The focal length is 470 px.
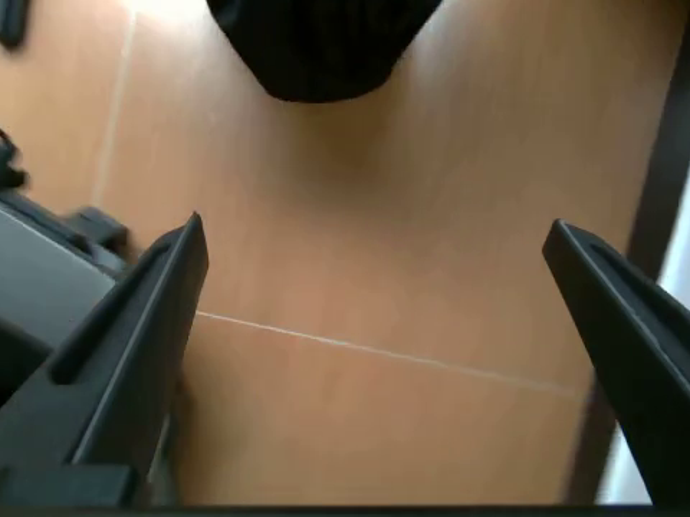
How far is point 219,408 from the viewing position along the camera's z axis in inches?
26.08

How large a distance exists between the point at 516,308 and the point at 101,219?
0.61 metres

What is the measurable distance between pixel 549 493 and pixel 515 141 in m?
0.53

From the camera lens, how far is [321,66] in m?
0.47

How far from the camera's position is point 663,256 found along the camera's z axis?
2.136 feet

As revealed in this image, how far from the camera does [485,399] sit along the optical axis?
671 mm

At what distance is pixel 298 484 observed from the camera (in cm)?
66.0

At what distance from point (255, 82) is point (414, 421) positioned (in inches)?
21.37

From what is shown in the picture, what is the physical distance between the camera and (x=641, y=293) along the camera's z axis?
0.516ft

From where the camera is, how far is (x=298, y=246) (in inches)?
26.61

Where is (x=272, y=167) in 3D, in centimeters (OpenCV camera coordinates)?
(-10.5, -13.3, 67.8)

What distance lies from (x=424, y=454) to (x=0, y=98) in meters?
0.79

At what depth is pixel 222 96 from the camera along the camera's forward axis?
0.67 metres

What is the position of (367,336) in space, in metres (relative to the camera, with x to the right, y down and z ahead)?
(0.033, 0.113, 0.666)

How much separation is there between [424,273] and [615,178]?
0.33 m

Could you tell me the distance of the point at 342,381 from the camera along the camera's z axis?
0.66 metres

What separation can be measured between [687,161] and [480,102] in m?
0.29

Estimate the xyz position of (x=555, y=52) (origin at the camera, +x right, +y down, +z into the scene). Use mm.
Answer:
(317, -310, 691)
